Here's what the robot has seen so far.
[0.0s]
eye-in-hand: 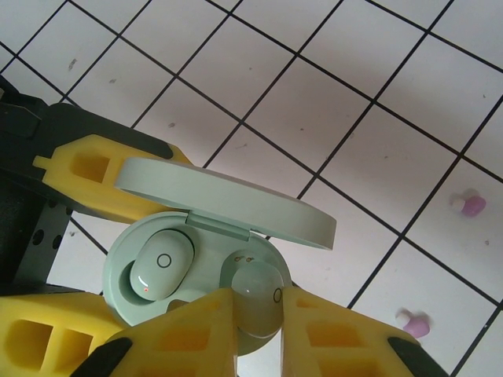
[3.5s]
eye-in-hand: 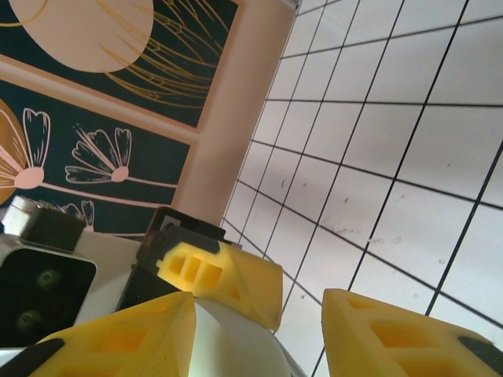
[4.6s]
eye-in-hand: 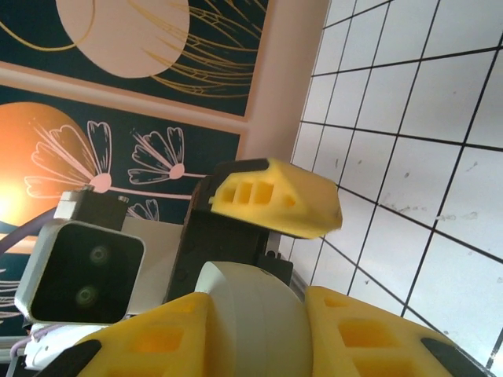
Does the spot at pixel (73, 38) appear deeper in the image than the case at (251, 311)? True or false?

True

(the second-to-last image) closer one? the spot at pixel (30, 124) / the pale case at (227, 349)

pale case at (227, 349)

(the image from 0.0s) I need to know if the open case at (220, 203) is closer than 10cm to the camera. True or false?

True

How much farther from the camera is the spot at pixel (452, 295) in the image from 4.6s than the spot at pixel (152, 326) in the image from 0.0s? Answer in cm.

25.8

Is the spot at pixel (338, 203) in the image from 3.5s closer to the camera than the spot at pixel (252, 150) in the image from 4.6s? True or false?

True

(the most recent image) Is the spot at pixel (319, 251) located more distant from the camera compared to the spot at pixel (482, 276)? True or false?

True

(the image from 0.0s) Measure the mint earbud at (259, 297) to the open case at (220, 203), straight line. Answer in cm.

3.5

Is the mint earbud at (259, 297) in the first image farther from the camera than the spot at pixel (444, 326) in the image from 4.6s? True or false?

False

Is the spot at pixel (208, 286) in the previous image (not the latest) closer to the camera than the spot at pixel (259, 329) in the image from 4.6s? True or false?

False

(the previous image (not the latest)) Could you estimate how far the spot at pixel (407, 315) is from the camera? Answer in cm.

7.1

